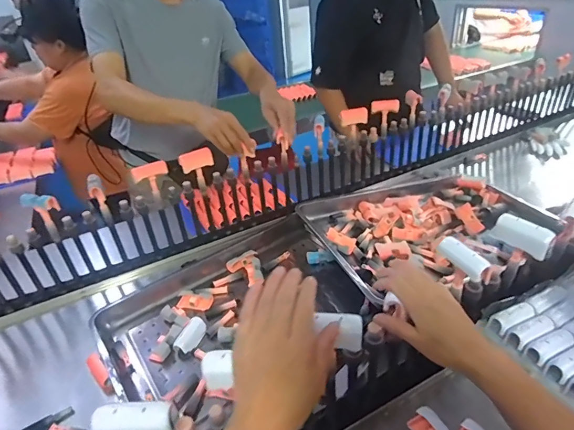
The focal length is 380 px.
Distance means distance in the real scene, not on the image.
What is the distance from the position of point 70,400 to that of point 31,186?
0.905 metres

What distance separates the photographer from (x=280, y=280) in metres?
0.383

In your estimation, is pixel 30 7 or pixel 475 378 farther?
pixel 30 7

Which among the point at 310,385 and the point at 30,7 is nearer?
the point at 310,385

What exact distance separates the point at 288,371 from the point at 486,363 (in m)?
0.228

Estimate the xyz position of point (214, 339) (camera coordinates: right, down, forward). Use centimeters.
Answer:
(-14.8, 25.2, 77.5)

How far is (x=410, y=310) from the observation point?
44.5cm

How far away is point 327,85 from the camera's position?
1.450 meters

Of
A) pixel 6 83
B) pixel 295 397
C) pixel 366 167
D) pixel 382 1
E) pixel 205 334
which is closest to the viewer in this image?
pixel 295 397

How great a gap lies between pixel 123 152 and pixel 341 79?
2.733 feet

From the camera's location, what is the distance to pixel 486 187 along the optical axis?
3.532 ft

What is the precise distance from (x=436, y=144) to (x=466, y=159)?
0.367ft

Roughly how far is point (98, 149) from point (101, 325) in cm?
105.9

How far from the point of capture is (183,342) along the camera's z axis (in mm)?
753

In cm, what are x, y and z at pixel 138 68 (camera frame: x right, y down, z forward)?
(-45.3, -44.9, 117.1)

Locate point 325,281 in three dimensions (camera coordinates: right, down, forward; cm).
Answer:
(8.9, 15.5, 88.6)

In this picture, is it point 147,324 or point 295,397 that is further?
point 147,324

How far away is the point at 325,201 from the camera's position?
1005mm

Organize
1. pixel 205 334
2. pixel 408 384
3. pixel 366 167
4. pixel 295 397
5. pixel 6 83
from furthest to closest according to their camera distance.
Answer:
pixel 6 83 → pixel 366 167 → pixel 205 334 → pixel 408 384 → pixel 295 397

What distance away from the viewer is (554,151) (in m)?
1.310

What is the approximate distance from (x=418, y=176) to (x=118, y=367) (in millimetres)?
1019

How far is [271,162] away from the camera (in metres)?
1.014

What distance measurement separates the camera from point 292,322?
0.345 meters
